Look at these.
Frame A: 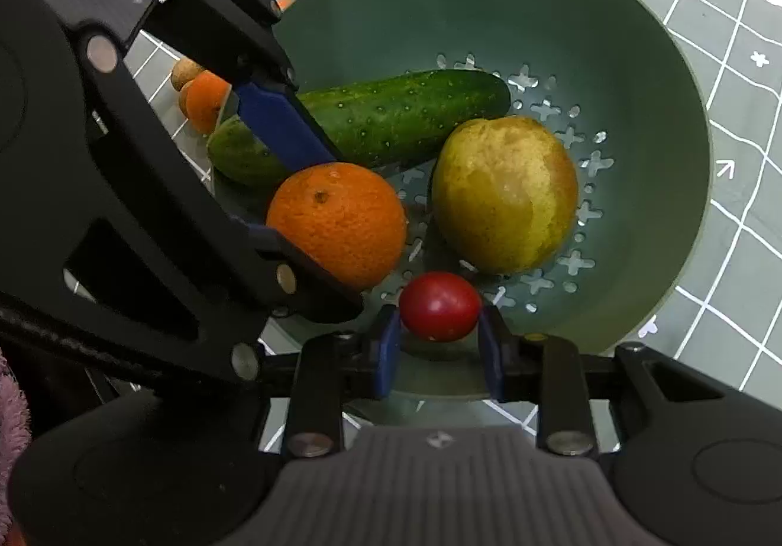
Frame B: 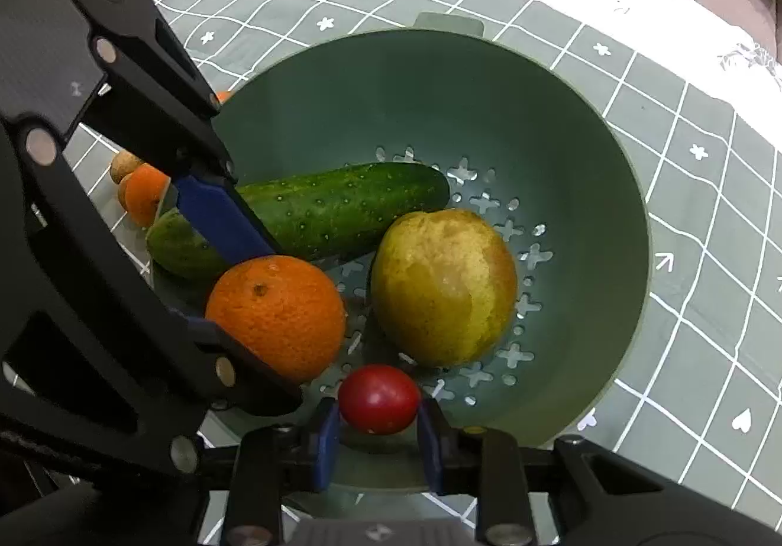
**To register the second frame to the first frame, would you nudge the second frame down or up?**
Up

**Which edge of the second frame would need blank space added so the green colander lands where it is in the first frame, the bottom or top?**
Bottom

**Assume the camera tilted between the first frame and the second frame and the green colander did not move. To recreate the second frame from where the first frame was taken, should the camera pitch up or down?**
Up

